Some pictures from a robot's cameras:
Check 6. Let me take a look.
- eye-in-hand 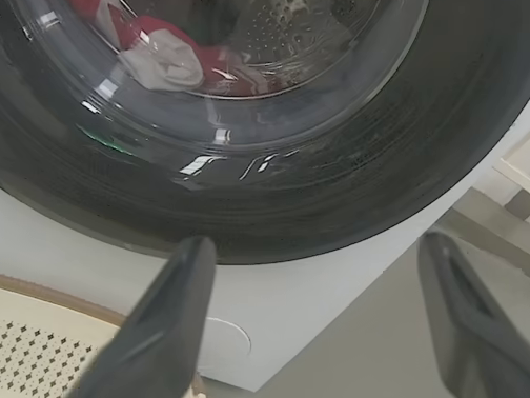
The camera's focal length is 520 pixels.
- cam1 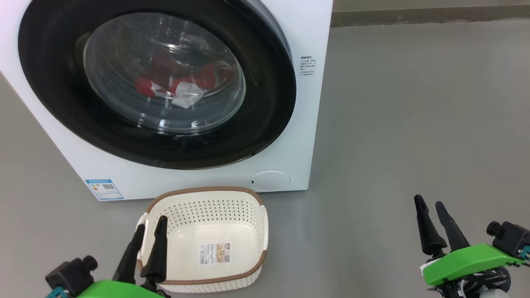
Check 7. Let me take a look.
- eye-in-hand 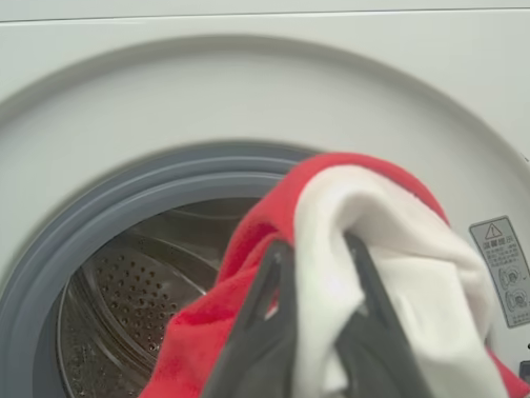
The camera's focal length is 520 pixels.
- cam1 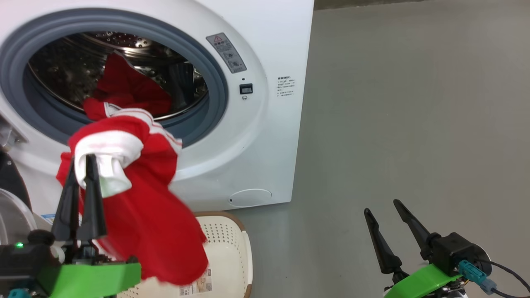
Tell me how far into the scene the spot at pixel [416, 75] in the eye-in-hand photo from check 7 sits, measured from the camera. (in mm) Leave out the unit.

269

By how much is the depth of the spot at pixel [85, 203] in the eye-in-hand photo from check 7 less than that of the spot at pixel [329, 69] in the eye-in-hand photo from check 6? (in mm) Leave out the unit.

130

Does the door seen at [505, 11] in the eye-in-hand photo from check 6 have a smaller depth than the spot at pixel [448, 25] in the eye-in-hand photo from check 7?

No

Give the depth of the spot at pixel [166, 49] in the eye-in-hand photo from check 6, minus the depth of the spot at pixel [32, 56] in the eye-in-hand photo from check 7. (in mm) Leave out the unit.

214

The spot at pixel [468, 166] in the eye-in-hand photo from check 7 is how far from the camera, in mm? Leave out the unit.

299

